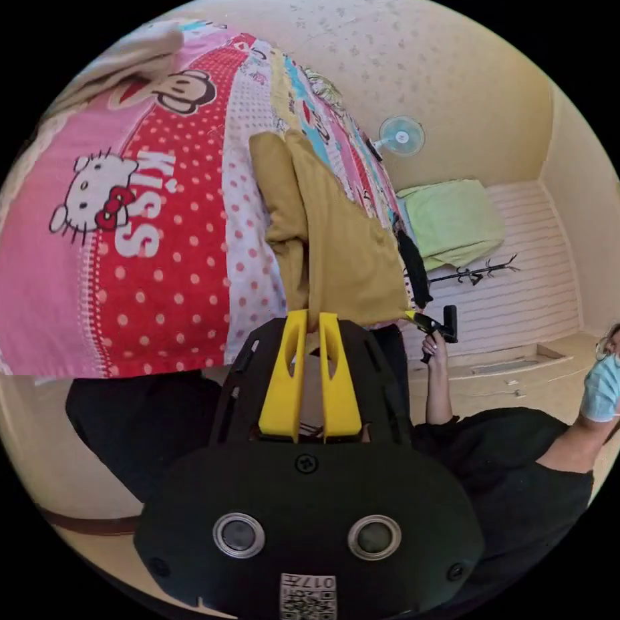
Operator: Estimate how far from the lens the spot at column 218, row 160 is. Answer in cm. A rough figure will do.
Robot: Maybe 15 cm.
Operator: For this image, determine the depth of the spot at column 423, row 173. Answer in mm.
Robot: Estimated at 1634 mm.
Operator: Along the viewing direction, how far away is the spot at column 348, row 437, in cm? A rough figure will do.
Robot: The depth is 6 cm.
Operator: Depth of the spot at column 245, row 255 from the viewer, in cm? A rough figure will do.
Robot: It's roughly 17 cm from the lens.
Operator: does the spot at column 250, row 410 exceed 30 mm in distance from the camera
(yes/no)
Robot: yes
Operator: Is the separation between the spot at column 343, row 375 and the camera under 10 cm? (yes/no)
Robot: yes
